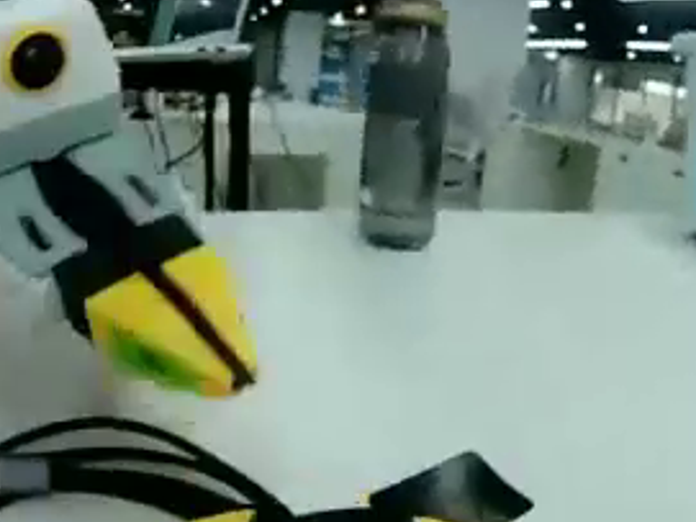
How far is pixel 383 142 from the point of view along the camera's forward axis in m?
0.471

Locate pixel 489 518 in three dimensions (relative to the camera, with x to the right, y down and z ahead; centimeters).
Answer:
(4.9, 9.0, 17.0)

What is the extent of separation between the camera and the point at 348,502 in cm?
17.7

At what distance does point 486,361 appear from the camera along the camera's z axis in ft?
0.943

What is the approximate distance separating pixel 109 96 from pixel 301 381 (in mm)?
157

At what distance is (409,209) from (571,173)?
343.9cm

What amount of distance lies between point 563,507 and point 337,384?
0.123 meters

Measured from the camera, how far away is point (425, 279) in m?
0.413

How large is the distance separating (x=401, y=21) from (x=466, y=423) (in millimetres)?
348

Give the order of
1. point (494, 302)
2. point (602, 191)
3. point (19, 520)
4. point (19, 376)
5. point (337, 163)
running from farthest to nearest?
1. point (602, 191)
2. point (337, 163)
3. point (494, 302)
4. point (19, 376)
5. point (19, 520)

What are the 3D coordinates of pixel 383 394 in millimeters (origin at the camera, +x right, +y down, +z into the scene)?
(17, 63, 250)

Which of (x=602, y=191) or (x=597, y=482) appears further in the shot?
(x=602, y=191)

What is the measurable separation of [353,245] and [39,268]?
0.349 meters

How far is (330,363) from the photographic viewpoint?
0.905ft

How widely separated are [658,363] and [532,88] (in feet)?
13.438

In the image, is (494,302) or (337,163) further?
(337,163)

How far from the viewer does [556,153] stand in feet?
11.729

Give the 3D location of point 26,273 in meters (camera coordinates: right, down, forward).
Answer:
(-0.105, 0.004, 0.155)

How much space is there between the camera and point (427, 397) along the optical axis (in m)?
0.249

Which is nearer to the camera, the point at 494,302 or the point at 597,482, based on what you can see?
the point at 597,482

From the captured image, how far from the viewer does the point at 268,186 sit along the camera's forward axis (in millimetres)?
2126

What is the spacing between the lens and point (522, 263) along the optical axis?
1.546 ft

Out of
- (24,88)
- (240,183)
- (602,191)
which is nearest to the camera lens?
(24,88)
